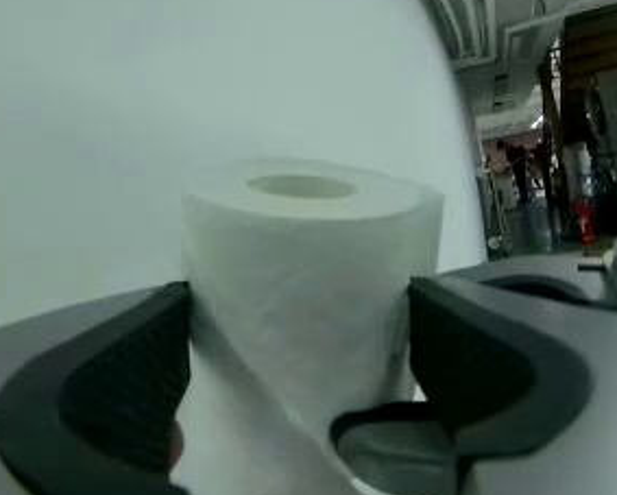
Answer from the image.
viewer distance to the surface at (306, 81) (centimeters): 42
the surface at (125, 210) / the surface at (330, 22) distance (centimeters): 51
sensor-to-surface at (264, 118) distance (centimeters): 34
the surface at (489, 75) camera range (centimeters): 396
